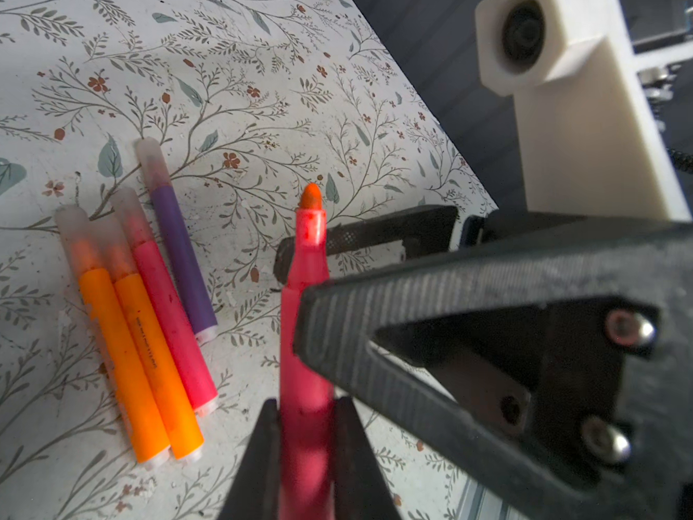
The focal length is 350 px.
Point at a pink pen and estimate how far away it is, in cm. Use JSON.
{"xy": [202, 394], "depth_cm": 19.2}
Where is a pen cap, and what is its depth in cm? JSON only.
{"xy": [126, 203], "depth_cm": 21.5}
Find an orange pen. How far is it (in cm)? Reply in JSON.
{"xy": [123, 362], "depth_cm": 17.7}
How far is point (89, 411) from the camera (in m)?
0.17
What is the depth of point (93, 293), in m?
0.18
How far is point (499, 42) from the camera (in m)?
0.12
